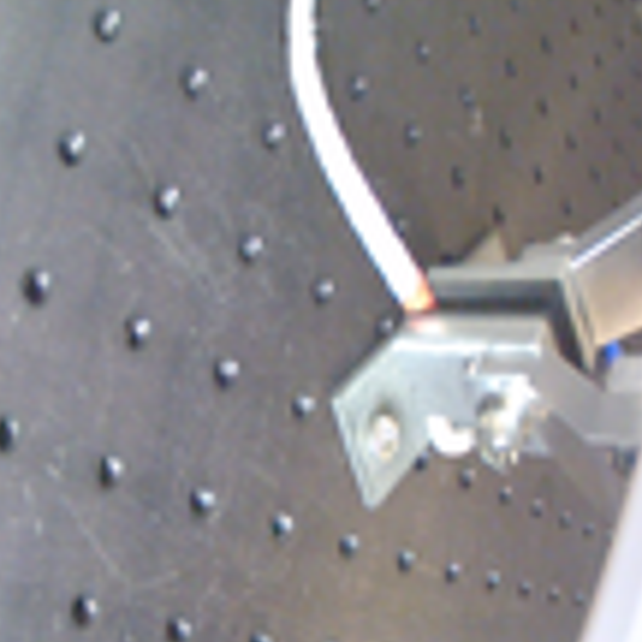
**Depth estimate for pixel x=294, y=419, please.**
about 6.5 inches

**I want to know how far pixel x=371, y=407 is from the camera.**
about 7.1 inches

**Calculate the distance from pixel x=359, y=573 to pixel x=294, y=419.**
about 1.7 inches

**Could you tell me how far apart pixel x=228, y=484 and pixel x=371, y=549 really are?**
about 2.1 inches

**Need depth of pixel x=359, y=573 from the camera.**
about 7.0 inches

**please estimate depth for pixel x=228, y=484**
about 6.0 inches

